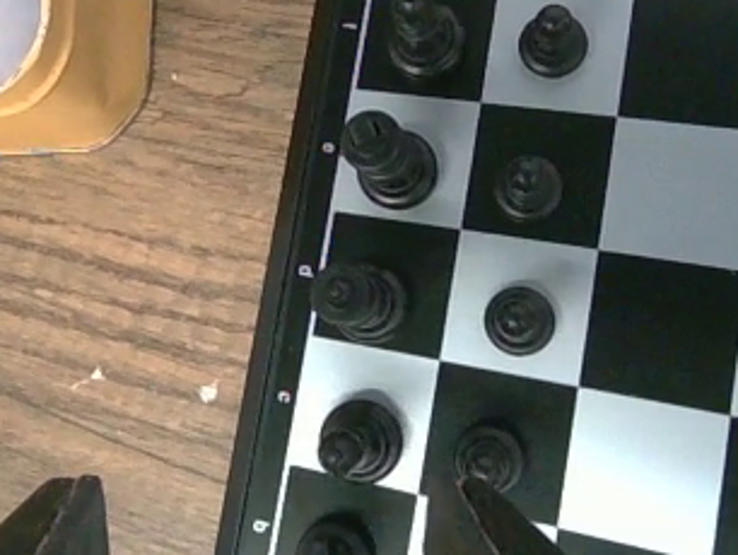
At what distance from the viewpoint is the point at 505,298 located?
8.75 inches

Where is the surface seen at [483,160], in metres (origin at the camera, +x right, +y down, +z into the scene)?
(0.027, -0.029, 0.231)

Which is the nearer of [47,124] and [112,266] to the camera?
[47,124]

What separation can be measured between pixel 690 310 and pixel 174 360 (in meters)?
0.132

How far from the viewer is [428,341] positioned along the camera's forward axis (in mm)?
230

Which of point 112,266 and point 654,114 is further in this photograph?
point 112,266

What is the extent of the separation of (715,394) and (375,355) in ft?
0.247

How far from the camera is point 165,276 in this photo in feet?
0.859

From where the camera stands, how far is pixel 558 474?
22.3 cm

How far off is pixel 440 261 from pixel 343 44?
6.1 centimetres

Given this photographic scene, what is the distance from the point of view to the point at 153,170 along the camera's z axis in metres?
0.265

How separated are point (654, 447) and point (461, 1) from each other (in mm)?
114

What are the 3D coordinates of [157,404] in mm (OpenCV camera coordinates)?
(-59, 35, 259)

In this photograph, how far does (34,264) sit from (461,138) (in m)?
0.130

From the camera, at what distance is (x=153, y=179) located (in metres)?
0.265

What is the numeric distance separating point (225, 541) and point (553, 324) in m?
0.096

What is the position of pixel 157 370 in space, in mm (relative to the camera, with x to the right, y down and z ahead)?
(-59, 26, 260)

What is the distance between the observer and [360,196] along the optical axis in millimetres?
236

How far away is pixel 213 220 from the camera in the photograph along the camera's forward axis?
26.0 cm

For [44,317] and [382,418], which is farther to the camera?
[44,317]

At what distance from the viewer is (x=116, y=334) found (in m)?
0.263
